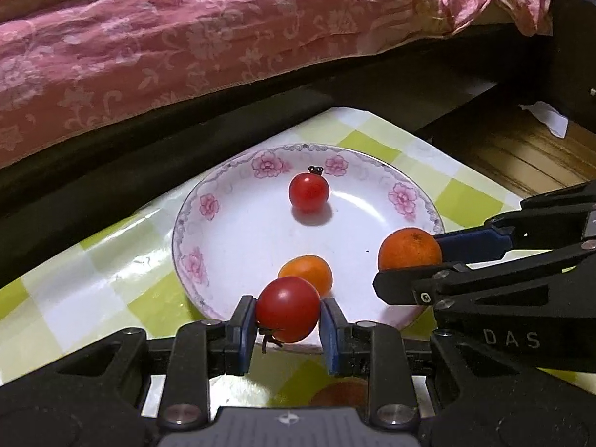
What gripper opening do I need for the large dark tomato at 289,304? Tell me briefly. Width-wise, the large dark tomato at 289,304 comes in at 27 mm.
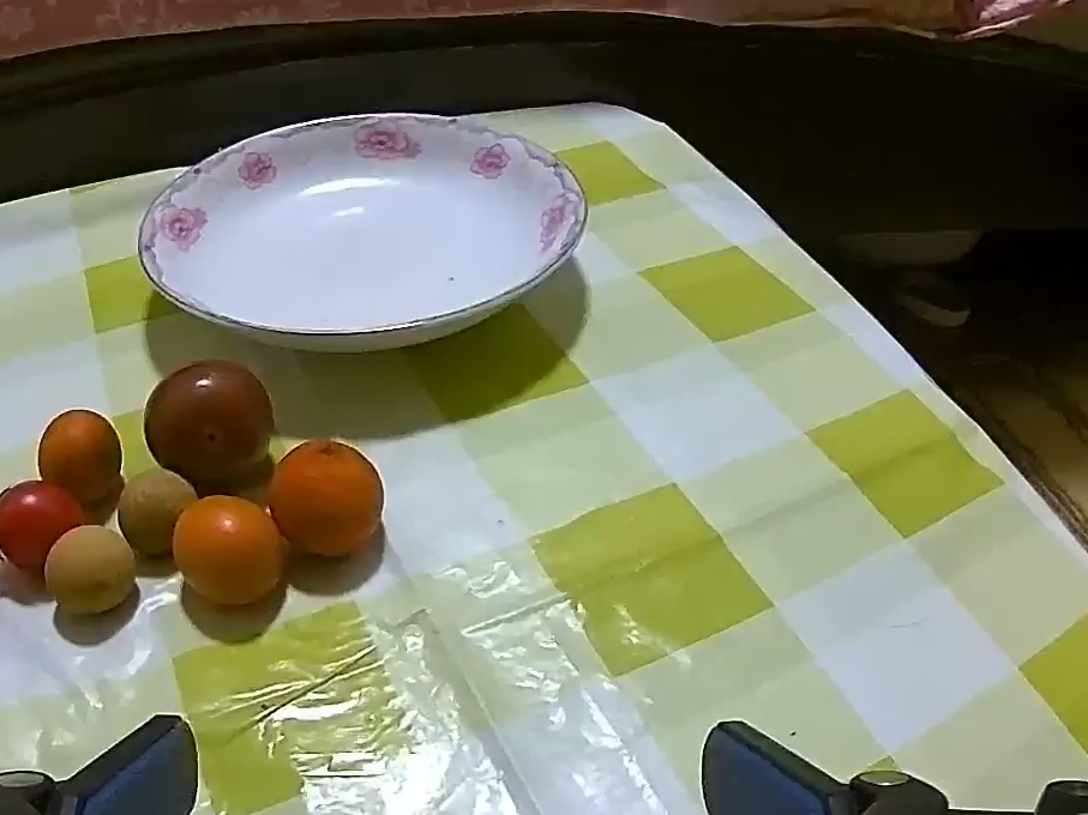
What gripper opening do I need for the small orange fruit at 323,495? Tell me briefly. Width-wise, the small orange fruit at 323,495 comes in at 34 mm.
